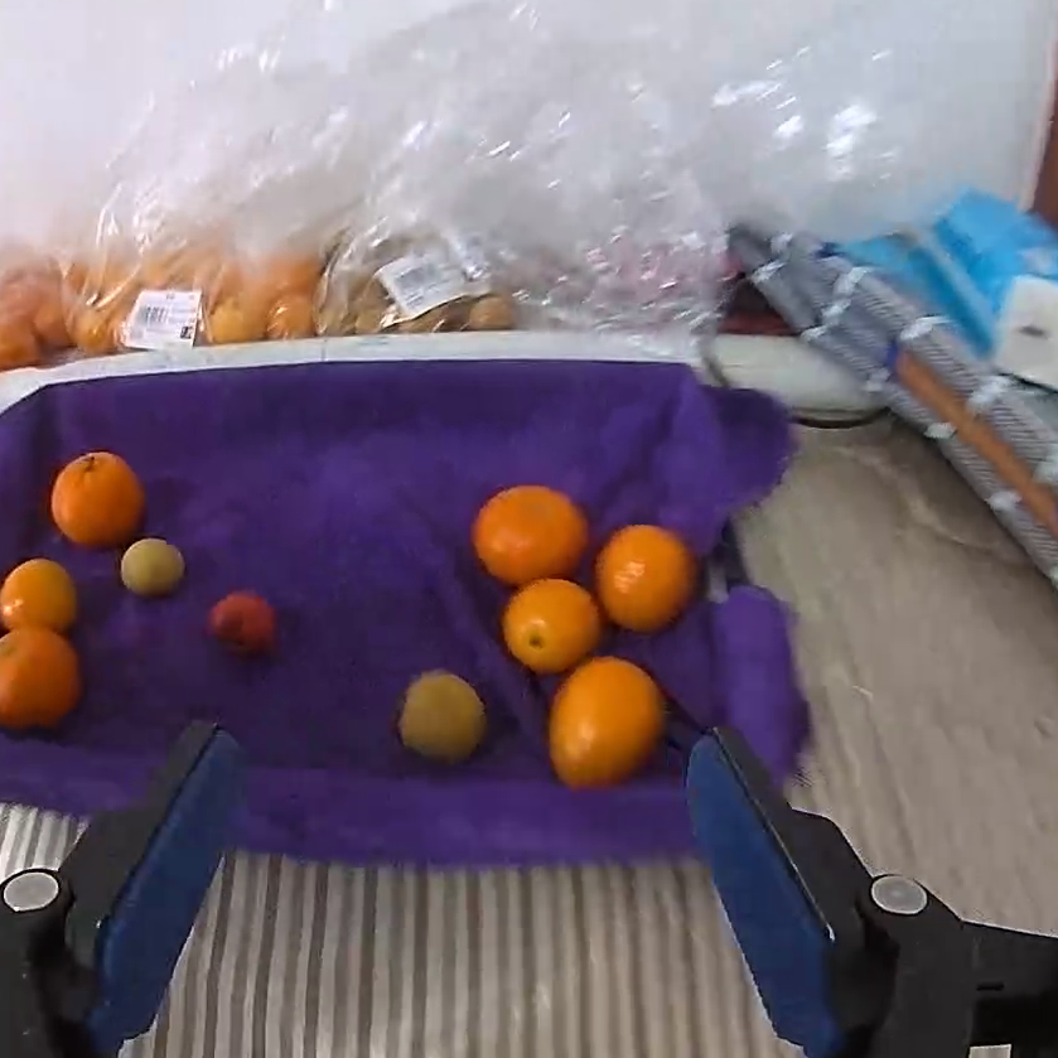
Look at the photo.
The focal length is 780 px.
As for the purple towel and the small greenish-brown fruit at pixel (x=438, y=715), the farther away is the purple towel.
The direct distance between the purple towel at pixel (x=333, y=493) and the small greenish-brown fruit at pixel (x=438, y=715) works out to thirteen centimetres.
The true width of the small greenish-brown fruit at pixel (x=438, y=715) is three centimetres.
